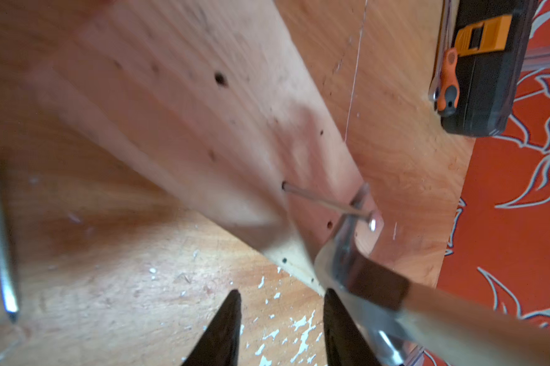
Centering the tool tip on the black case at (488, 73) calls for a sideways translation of 29 cm right.
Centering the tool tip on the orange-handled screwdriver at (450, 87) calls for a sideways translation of 24 cm right.
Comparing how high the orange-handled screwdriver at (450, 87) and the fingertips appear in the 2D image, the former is higher.
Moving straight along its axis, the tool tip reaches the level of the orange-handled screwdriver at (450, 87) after 26 cm.
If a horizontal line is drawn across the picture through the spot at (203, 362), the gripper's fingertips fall above it.
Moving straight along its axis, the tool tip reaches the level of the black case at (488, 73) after 26 cm.
